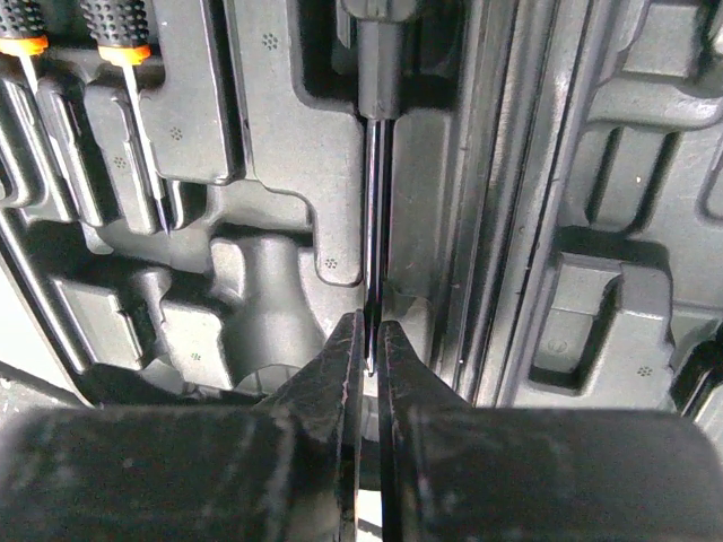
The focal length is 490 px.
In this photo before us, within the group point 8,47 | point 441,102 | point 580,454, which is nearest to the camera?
point 580,454

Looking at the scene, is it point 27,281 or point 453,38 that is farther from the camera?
point 27,281

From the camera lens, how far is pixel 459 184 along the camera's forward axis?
0.356ft

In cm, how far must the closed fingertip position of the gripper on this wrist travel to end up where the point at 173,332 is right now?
7.1

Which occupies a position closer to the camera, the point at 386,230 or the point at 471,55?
the point at 471,55

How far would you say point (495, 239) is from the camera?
11.2 cm

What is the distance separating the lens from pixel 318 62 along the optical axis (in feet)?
0.377

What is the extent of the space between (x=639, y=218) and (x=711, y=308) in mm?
34

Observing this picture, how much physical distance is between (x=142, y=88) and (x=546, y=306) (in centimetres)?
11.8

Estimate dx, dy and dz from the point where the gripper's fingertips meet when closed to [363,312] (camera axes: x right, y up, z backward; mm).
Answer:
(-2, 5, 7)

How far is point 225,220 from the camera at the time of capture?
0.158 meters

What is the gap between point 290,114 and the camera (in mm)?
115

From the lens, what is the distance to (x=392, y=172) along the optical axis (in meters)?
0.116

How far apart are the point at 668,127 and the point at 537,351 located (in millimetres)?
67

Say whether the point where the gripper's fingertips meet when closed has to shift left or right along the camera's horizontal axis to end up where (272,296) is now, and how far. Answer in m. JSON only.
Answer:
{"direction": "left", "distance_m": 0.032}

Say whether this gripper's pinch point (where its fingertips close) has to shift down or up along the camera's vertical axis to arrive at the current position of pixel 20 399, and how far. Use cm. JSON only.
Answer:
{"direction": "down", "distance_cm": 5.3}

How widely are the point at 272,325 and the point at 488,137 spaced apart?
0.103 metres

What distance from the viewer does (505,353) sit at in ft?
0.427

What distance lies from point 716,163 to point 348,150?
8.7 centimetres

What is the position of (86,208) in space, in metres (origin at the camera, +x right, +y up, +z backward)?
(-0.083, 0.019, -0.149)

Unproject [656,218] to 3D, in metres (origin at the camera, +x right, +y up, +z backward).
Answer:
(0.075, 0.013, -0.121)

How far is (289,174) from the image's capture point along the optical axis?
0.124m

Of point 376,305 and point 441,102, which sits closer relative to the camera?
point 441,102

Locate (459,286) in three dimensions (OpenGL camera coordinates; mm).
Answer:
(25, -4, -122)

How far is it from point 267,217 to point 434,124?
6.9 centimetres

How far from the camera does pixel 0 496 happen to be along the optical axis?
0.031 metres

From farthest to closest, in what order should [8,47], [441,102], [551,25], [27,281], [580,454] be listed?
[27,281]
[8,47]
[441,102]
[551,25]
[580,454]
